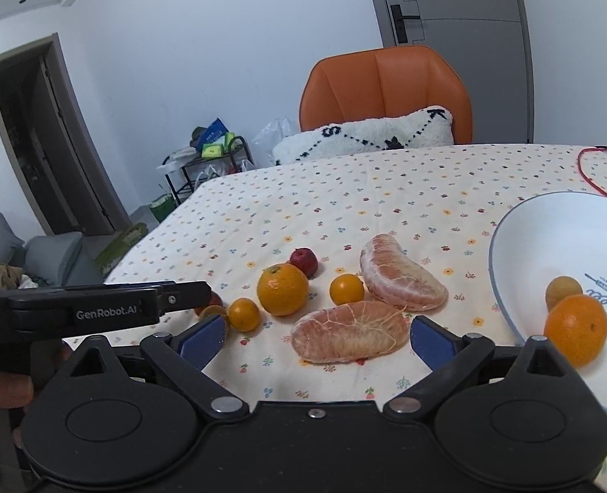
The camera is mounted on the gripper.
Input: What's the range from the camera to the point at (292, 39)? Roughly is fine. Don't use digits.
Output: One hundred fifty centimetres
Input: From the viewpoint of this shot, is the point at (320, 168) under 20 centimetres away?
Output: No
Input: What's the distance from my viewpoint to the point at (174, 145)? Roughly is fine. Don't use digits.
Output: Two hundred sixteen centimetres
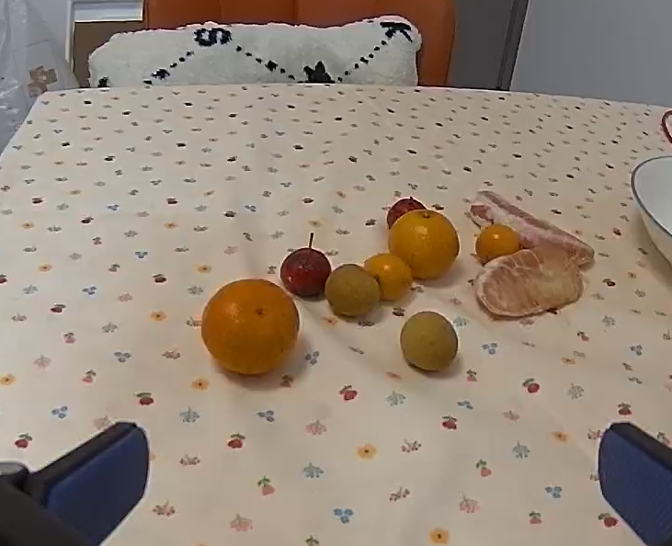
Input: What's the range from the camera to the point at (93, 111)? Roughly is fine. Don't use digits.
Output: Fifty-four centimetres
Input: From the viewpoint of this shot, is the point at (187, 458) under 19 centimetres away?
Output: No
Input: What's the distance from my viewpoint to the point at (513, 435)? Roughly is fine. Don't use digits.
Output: Twenty-nine centimetres
